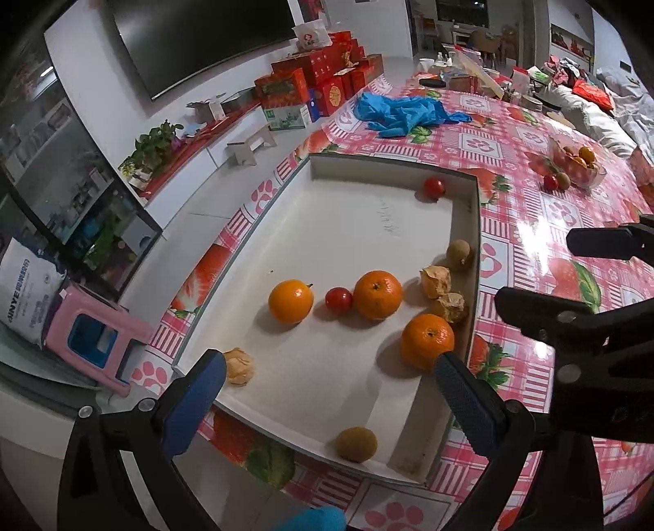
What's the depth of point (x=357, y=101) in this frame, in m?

~0.409 meters

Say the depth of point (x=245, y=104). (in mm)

~1465 millimeters

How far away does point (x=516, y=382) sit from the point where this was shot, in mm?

~148 millimeters

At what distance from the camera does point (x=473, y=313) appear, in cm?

~15.7 centimeters

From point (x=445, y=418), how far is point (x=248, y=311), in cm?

~19.0 centimeters

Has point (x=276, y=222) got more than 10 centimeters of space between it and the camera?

Yes

